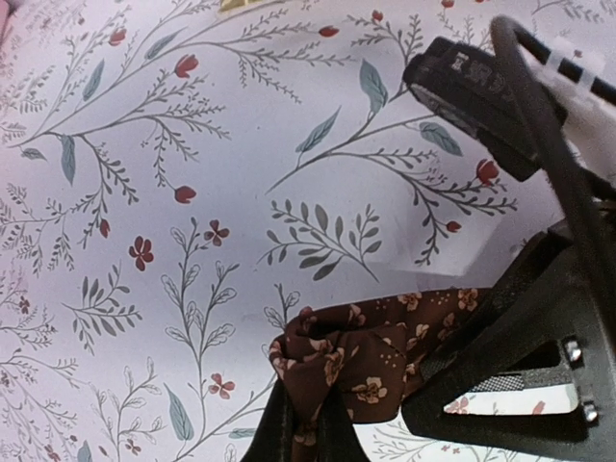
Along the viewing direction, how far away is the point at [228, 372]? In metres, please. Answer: 0.146 metres
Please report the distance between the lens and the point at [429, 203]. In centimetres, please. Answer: 13.6 centimetres
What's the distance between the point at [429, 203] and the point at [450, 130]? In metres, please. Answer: 0.036 metres
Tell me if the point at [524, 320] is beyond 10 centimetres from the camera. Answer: No
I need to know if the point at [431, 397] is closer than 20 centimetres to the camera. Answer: Yes
